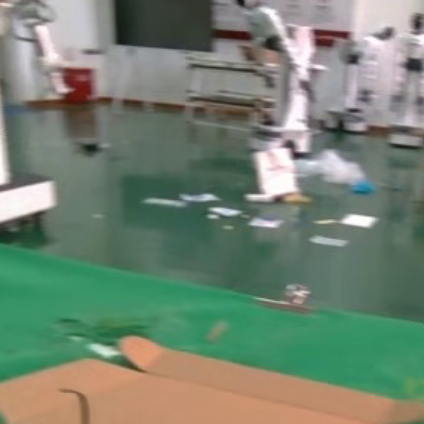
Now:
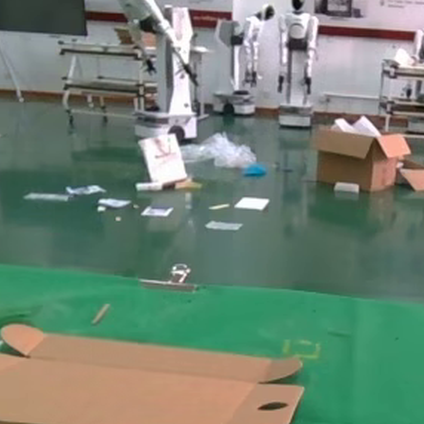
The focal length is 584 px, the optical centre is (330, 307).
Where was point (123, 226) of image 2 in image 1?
[231, 234]
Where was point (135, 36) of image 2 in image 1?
[258, 53]
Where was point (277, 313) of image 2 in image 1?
[398, 347]
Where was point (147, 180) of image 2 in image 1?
[257, 191]
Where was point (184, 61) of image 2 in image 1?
[302, 78]
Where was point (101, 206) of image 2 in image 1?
[212, 214]
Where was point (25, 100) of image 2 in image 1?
[153, 110]
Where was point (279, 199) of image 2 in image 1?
[384, 217]
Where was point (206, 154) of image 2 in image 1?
[316, 169]
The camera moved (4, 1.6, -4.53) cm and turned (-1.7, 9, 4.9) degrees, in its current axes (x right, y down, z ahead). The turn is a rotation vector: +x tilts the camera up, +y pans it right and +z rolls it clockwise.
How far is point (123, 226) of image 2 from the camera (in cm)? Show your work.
In image 1: (231, 234)
Lens distortion: small
With the camera's turn undone = (231, 234) rotated by (1.7, -9, -4.9) degrees = (126, 226)
Parallax in x = 126 - 123 = 3 px, too small to triangulate
Depth by eye ~ 321.2 cm
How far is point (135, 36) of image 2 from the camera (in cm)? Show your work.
In image 1: (258, 53)
Lens distortion: small
With the camera's turn undone = (258, 53) rotated by (1.7, -9, -4.9) degrees = (137, 34)
Parallax in x = 137 - 135 = 2 px, too small to triangulate
Depth by eye ~ 478.9 cm
